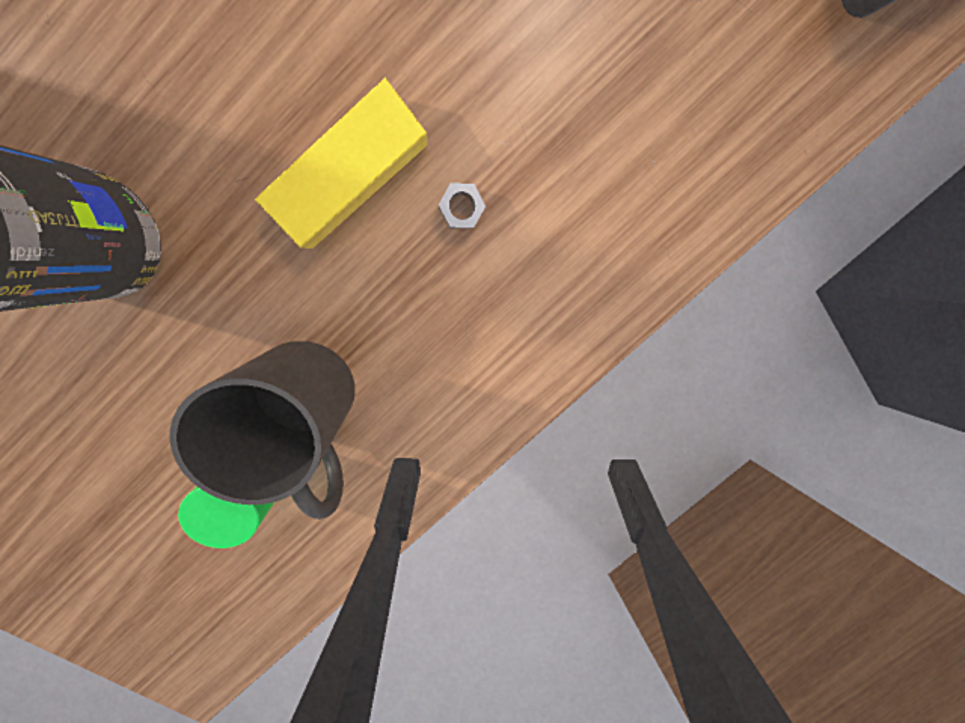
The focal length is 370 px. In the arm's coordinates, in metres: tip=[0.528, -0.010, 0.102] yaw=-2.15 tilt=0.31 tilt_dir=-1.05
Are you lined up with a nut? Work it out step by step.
Nut: pixel (466, 193)
Going straight down, the gripper lands at: (475, 367)
Gap right in the image: about -0.007 m
Gap up in the image: about 0.118 m
Image right, in the arm's axes = (cos(yaw), sin(yaw)) = (cos(-2.15), sin(-2.15)) = (-0.547, -0.837)
Image up, in the arm's axes = (-sin(yaw), cos(yaw)) = (0.837, -0.547)
Move = gap right * image right + gap up * image up = -0.007 * (-0.547, -0.837) + 0.118 * (0.837, -0.547) = (0.103, -0.059) m
New position = tip + move = (0.528, -0.010) + (0.103, -0.059) = (0.631, -0.069) m
Distance to move = sqrt(0.103^2 + (-0.059)^2) = 0.119 m
Lined up (within 0.02 m)? 0.119 >= 0.02, so no
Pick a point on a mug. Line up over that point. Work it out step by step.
Mug: pixel (267, 430)
Going straight down, the gripper lands at: (475, 367)
Gap right in the image: about -0.146 m
Gap up in the image: about -0.033 m
Image right, in the arm's axes = (cos(yaw), sin(yaw)) = (cos(-2.15), sin(-2.15)) = (-0.547, -0.837)
Image up, in the arm's axes = (-sin(yaw), cos(yaw)) = (0.837, -0.547)
Move = gap right * image right + gap up * image up = -0.146 * (-0.547, -0.837) + (-0.033) * (0.837, -0.547) = (0.052, 0.140) m
New position = tip + move = (0.528, -0.010) + (0.052, 0.140) = (0.580, 0.130) m
Distance to move = sqrt(0.052^2 + 0.140^2) = 0.149 m
Lined up before the move (within 0.02 m)? 0.149 >= 0.02, so no
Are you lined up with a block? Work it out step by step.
Block: pixel (344, 166)
Going straight down, the gripper lands at: (475, 367)
Gap right in the image: about -0.077 m
Gap up in the image: about 0.129 m
Image right, in the arm's axes = (cos(yaw), sin(yaw)) = (cos(-2.15), sin(-2.15)) = (-0.547, -0.837)
Image up, in the arm's axes = (-sin(yaw), cos(yaw)) = (0.837, -0.547)
Move = gap right * image right + gap up * image up = -0.077 * (-0.547, -0.837) + 0.129 * (0.837, -0.547) = (0.150, -0.006) m
New position = tip + move = (0.528, -0.010) + (0.150, -0.006) = (0.678, -0.016) m
Distance to move = sqrt(0.150^2 + (-0.006)^2) = 0.150 m
Lined up (within 0.02 m)? 0.150 >= 0.02, so no
